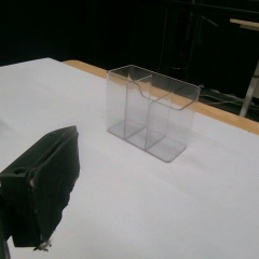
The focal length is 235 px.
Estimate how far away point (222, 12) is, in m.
1.02
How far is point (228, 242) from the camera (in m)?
0.24
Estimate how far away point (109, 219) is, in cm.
24.7
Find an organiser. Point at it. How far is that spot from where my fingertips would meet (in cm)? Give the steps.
Where the fingertips would meet: at (164, 142), depth ≈ 11.2 cm
Organiser: at (150, 110), depth ≈ 31.5 cm
Forward = object depth - fingertip depth = 31.5 - 11.2 = 20.3 cm
Right of the fingertips ≈ -0.3 cm
Down from the fingertips ≈ -3.1 cm
Distance = √(forward² + right² + down²) = √(20.3² + (-0.3)² + (-3.1)²) = 20.5 cm
